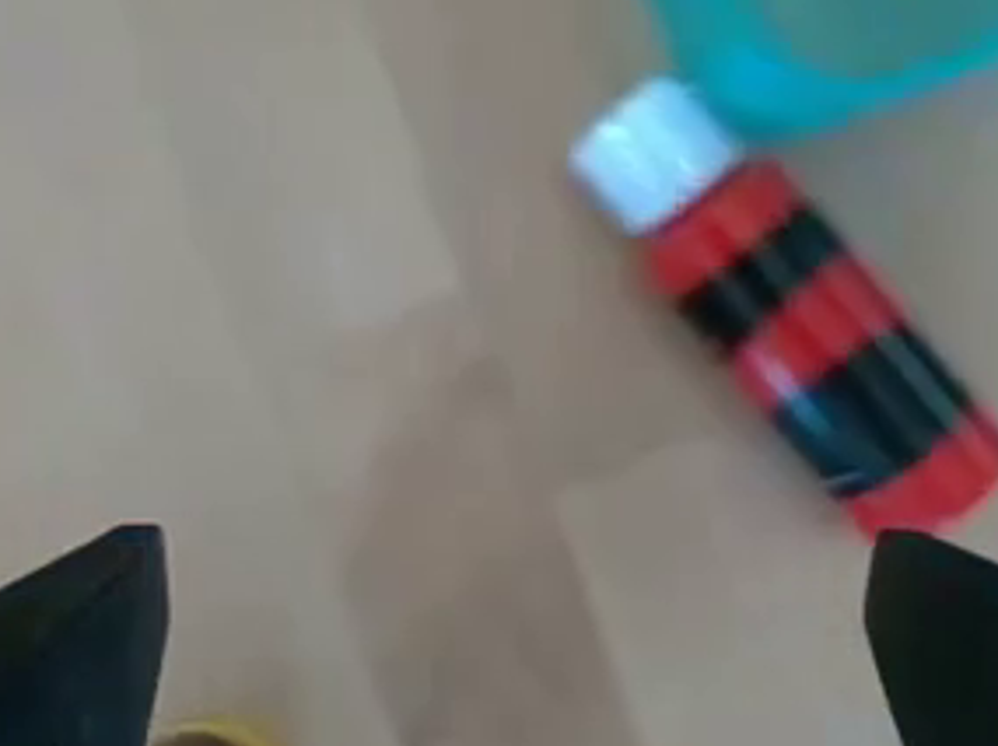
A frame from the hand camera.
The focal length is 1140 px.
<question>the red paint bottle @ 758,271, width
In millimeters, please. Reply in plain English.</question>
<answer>A grasp on the red paint bottle @ 758,271 requires a jaw opening of about 33 mm.</answer>
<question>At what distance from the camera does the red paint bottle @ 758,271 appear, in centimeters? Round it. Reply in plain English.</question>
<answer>The z-distance from the camera to the red paint bottle @ 758,271 is 22 cm.</answer>
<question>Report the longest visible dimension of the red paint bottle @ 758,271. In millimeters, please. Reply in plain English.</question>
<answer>Tip to tip, the red paint bottle @ 758,271 measures about 106 mm.</answer>
